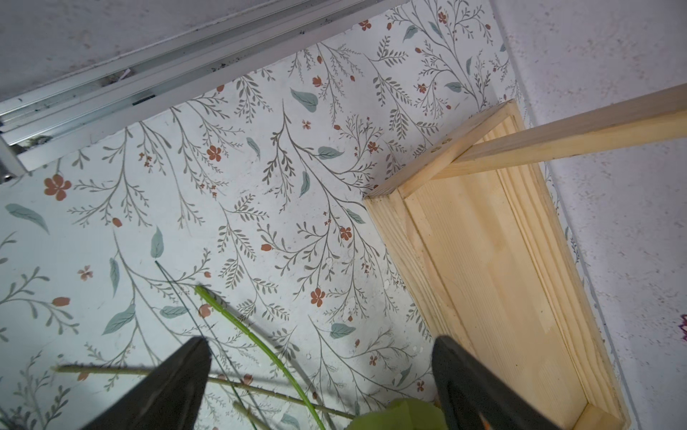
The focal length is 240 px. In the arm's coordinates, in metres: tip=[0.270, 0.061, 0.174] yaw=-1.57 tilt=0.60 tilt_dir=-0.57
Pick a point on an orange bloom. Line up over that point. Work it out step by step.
Orange bloom: pixel (55, 184)
Where the gripper would land: (271, 268)
Gap right in the image ≈ -0.174 m
Gap up in the image ≈ 0.075 m
Image right, in the arm's axes = (cos(yaw), sin(yaw)) = (cos(-1.57), sin(-1.57)) = (0.001, -1.000)
Image up, in the arm's axes = (-sin(yaw), cos(yaw)) = (1.000, 0.001)
Move = gap right × image right + gap up × image up = -0.174 × (0.001, -1.000) + 0.075 × (1.000, 0.001) = (0.075, 0.174) m
New position = tip + move = (0.270, 0.061) + (0.075, 0.174) = (0.345, 0.235) m
Distance to move = √(0.075² + 0.174²) = 0.189 m
Already lined up (within 0.02 m)? 0.189 ≥ 0.02, so no
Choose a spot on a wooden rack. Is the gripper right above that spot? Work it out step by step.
Wooden rack: pixel (463, 214)
Where the gripper would land: (271, 268)
Gap right in the image ≈ 0.267 m
Gap up in the image ≈ 0.055 m
Image right, in the arm's axes = (cos(yaw), sin(yaw)) = (cos(-1.57), sin(-1.57)) = (0.001, -1.000)
Image up, in the arm's axes = (-sin(yaw), cos(yaw)) = (1.000, 0.001)
Move = gap right × image right + gap up × image up = 0.267 × (0.001, -1.000) + 0.055 × (1.000, 0.001) = (0.055, -0.267) m
New position = tip + move = (0.270, 0.061) + (0.055, -0.267) = (0.325, -0.206) m
Distance to move = √(0.055² + (-0.267)²) = 0.273 m
Lined up (within 0.02 m)? 0.273 ≥ 0.02, so no
